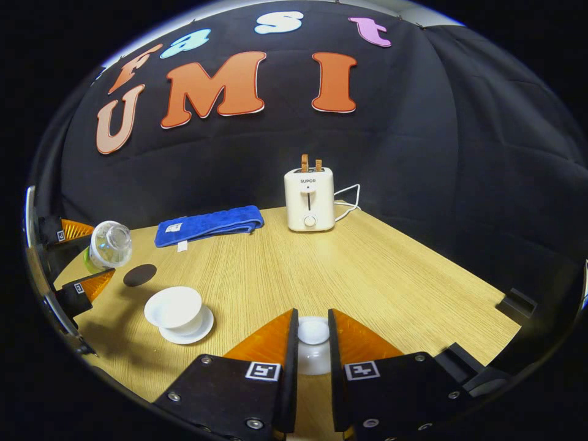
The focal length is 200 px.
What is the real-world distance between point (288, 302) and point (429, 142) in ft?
2.606

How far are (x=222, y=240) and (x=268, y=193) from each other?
0.944 feet

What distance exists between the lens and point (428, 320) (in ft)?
0.603

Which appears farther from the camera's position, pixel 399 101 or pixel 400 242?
pixel 399 101

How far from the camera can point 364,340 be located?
89 mm

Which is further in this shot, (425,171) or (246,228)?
(425,171)

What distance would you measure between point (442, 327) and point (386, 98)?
0.854 m

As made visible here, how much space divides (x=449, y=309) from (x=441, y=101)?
85.0cm

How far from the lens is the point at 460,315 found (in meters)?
0.169

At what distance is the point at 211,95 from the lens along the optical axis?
497 millimetres

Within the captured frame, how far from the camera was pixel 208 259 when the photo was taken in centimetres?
42.0

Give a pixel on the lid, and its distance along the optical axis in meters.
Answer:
(313, 334), 0.113 meters

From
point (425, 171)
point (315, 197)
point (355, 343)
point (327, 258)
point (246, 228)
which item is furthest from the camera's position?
point (425, 171)

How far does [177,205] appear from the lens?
0.663 meters

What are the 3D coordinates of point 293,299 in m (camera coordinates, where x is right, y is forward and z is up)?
(-0.002, 0.277, -0.135)

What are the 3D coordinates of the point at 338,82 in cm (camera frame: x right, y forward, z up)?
(14.8, 53.4, 57.8)

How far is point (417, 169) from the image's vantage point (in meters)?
0.651

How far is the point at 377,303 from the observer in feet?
0.795
